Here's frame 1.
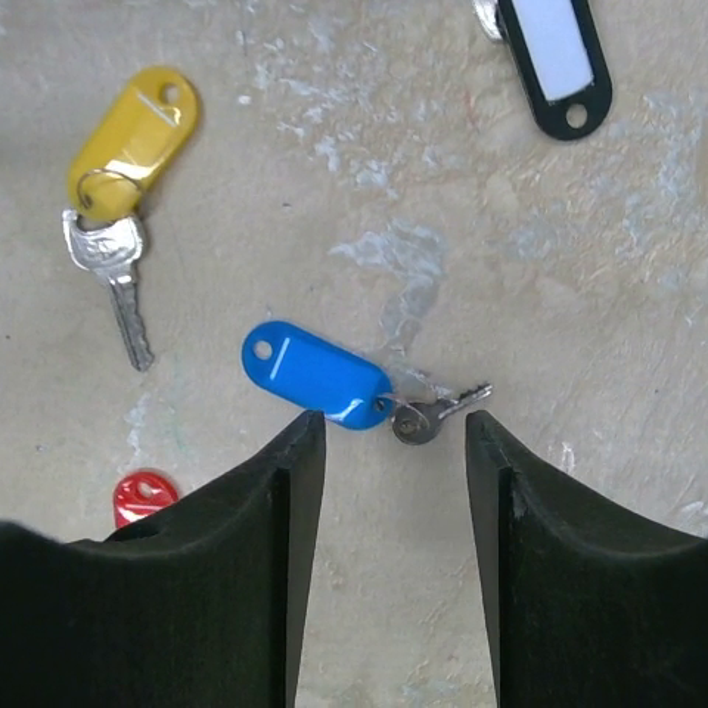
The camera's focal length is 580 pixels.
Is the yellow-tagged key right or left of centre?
left
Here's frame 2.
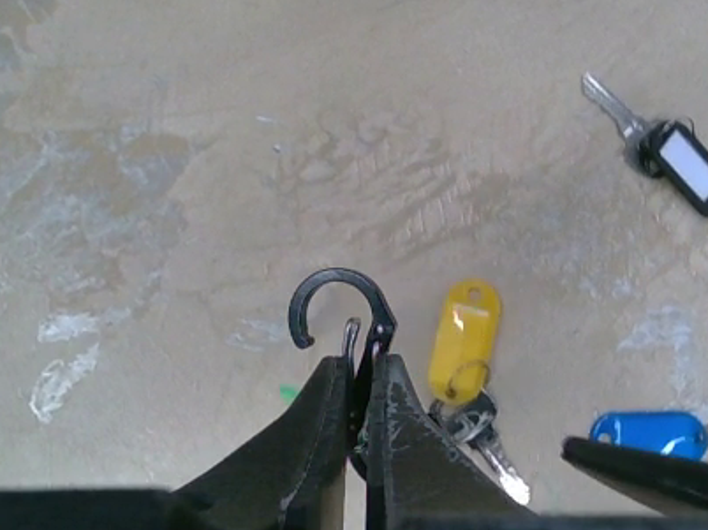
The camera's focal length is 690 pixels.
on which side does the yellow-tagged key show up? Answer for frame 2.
right
